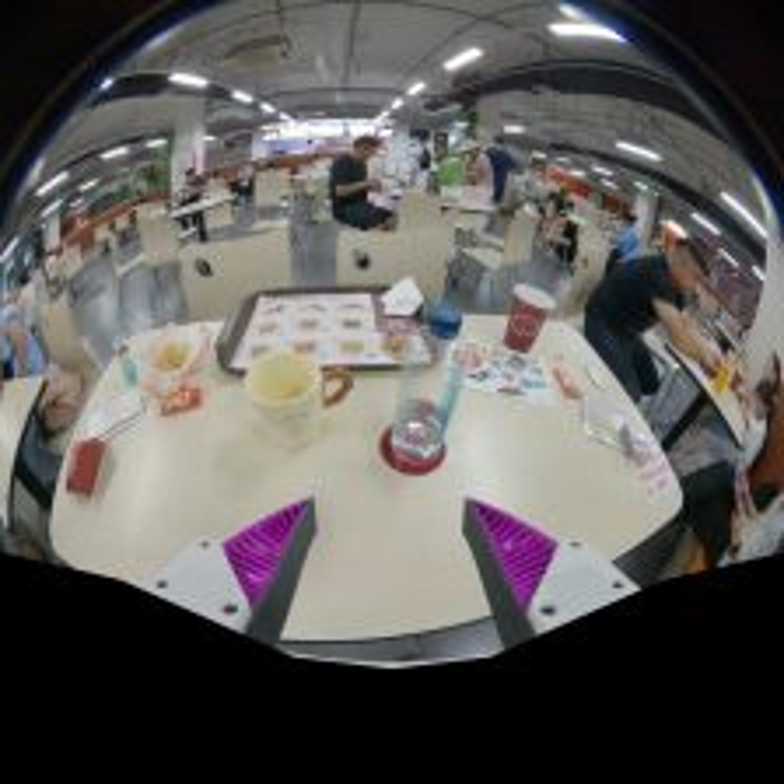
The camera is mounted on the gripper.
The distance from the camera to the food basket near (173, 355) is 444 millimetres.
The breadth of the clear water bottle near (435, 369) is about 60 millimetres.
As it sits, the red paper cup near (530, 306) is 122 millimetres tall.
